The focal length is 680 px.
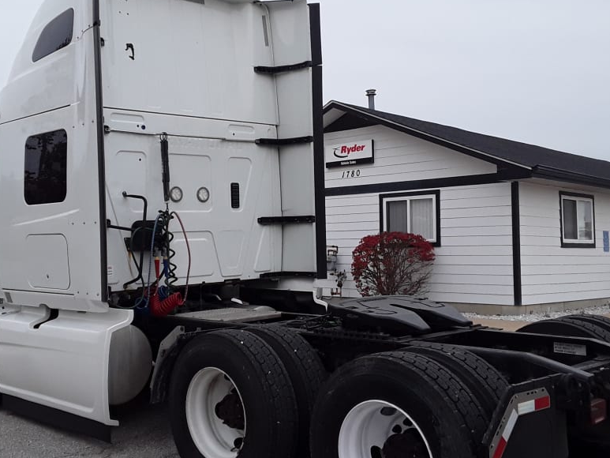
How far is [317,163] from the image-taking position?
5.98 m

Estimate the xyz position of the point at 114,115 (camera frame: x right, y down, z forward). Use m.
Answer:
(-1.47, -0.88, 5.18)

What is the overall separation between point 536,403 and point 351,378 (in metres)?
0.84

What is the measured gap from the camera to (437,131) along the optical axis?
48.7ft

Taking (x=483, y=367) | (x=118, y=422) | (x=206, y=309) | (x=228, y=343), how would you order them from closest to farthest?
(x=483, y=367), (x=228, y=343), (x=118, y=422), (x=206, y=309)

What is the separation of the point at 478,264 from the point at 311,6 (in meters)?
8.41

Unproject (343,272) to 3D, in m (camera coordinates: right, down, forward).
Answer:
(0.84, 0.95, 15.24)

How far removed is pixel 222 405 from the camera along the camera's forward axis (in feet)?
13.7

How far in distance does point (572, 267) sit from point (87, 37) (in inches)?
474

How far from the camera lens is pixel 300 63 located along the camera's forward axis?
6076 millimetres

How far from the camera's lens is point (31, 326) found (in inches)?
214

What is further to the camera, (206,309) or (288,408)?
(206,309)

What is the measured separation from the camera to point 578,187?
48.4 ft

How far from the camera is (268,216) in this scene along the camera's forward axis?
20.1 feet

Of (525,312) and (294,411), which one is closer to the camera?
(294,411)

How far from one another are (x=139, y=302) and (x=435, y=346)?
2550 millimetres

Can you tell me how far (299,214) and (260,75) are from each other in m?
1.31

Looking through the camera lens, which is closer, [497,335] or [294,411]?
[294,411]

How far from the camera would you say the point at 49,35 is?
5472 mm

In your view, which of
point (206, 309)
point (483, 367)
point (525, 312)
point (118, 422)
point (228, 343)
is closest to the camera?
point (483, 367)

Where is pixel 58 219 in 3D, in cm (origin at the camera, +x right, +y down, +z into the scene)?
(-195, -8, 527)

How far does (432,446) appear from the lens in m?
3.04

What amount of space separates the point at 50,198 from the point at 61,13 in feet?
4.89
